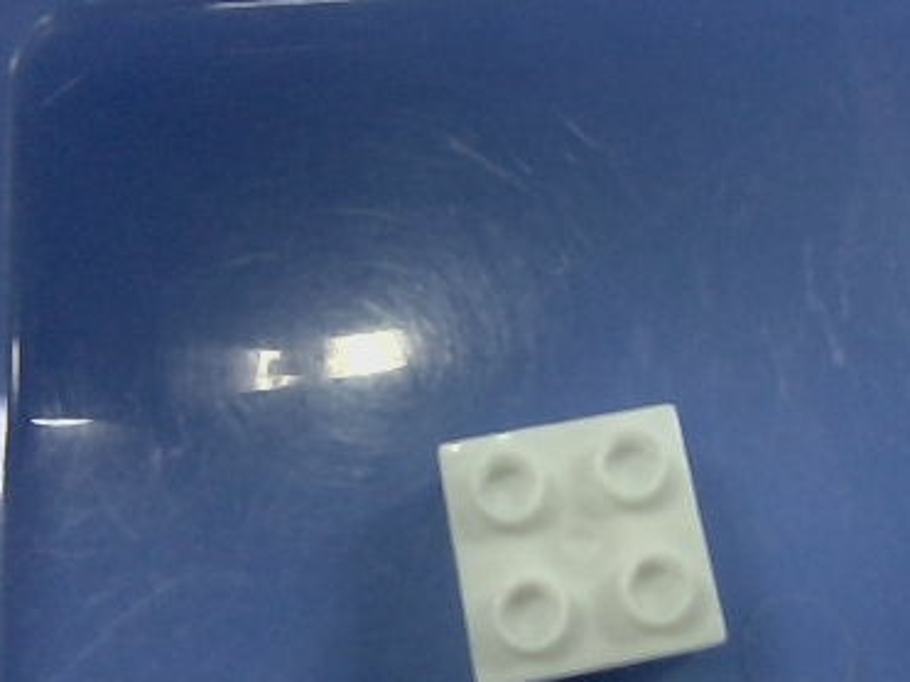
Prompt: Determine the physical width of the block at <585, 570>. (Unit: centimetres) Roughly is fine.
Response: Roughly 3 cm

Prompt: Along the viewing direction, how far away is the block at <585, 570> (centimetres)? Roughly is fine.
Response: Roughly 15 cm

